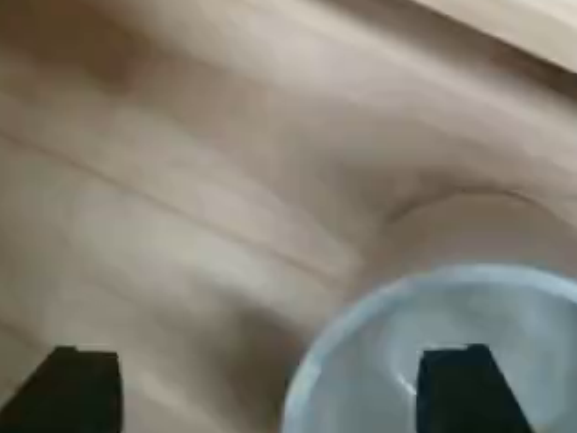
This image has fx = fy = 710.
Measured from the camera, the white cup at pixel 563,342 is 0.220 metres away.
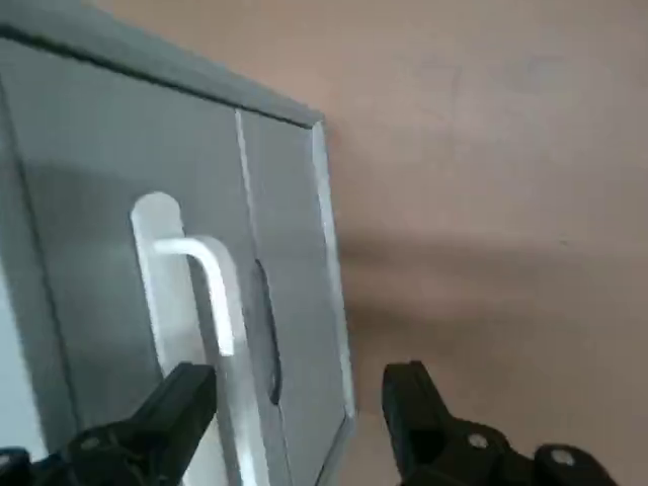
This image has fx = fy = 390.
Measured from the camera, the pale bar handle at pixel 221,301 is 0.170 metres away.
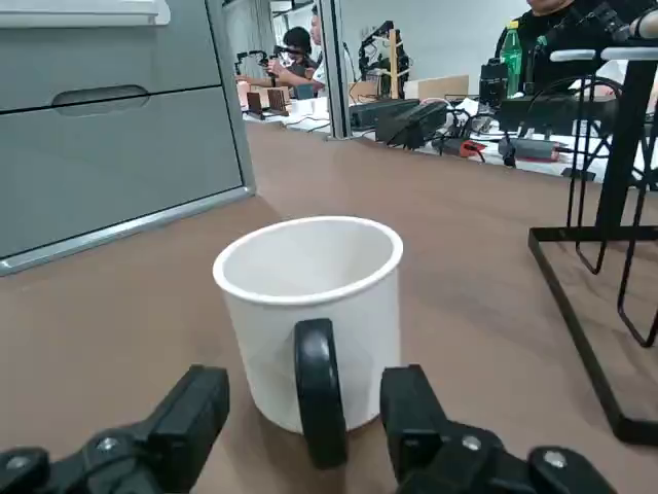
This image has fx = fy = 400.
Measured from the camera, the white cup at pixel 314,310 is 0.164 metres away.
